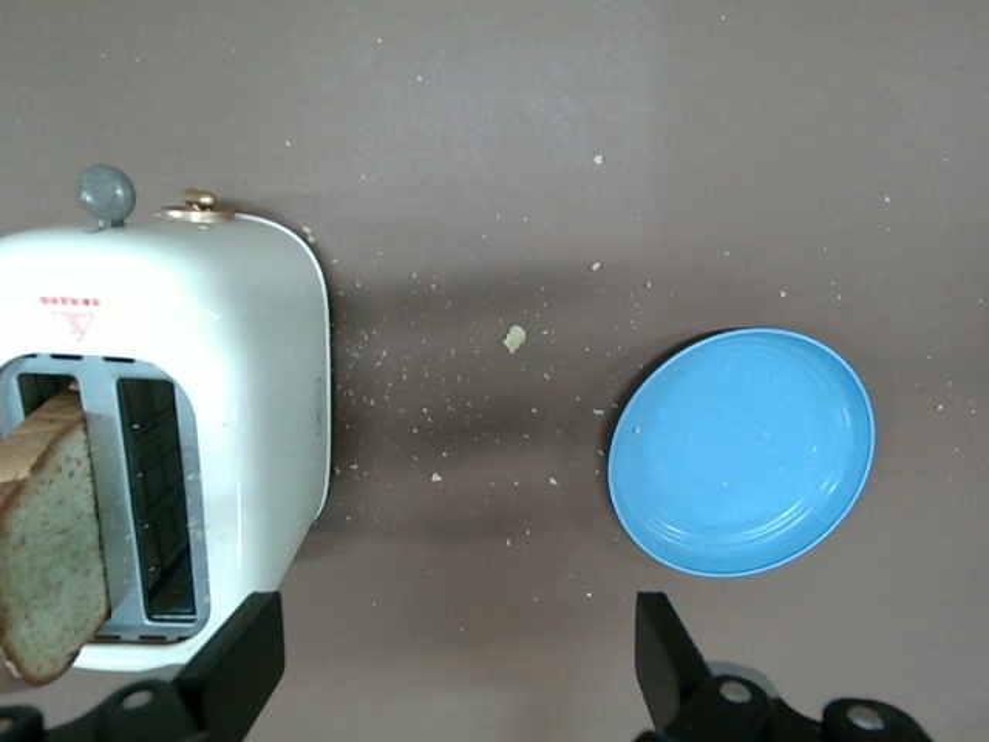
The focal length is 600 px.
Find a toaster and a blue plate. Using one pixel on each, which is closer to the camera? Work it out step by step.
Toaster: at (183, 320), depth: about 25.3 cm
Blue plate: at (744, 447), depth: about 45.5 cm
Depths: 25.3 < 45.5
Closer to the camera: toaster
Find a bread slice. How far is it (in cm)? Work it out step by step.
Pixel: (53, 572)
Edges: (54, 398), (54, 679)
Apparent size = 679 - 398 = 281 px
Actual size: about 12.0 cm
Depth = focal length * actual size / apparent size = 600 * 12.0 / 281 = 25.6 cm
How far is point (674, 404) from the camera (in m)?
0.440
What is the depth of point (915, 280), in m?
0.428
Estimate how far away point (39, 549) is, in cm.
23.9
